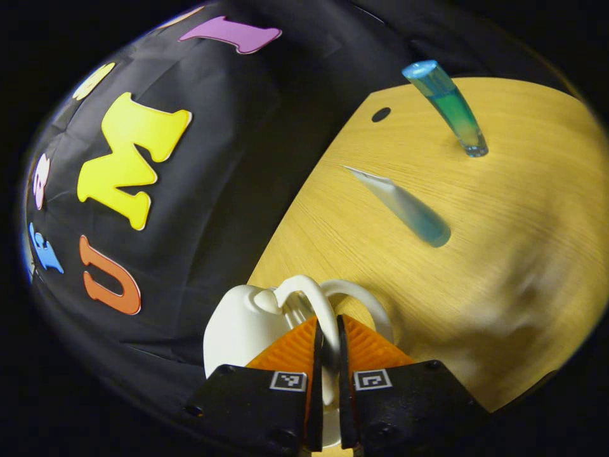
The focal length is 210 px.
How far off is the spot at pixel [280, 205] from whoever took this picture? 54.0 cm
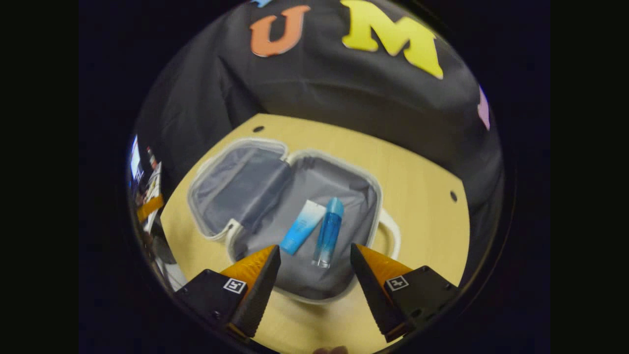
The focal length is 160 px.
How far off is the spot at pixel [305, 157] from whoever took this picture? 31.6 cm
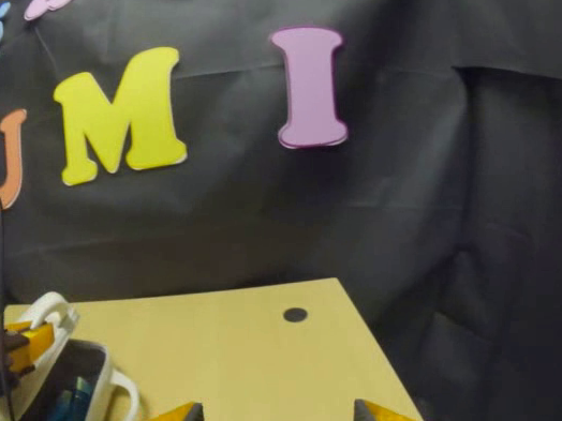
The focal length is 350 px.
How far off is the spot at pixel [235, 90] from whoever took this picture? 77.0 cm
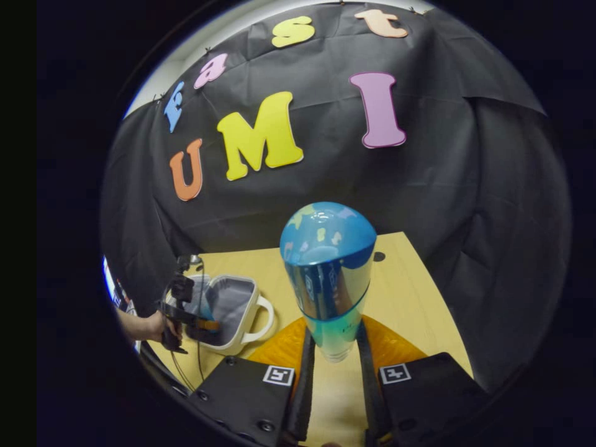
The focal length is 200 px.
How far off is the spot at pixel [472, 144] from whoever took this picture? 54.4 cm
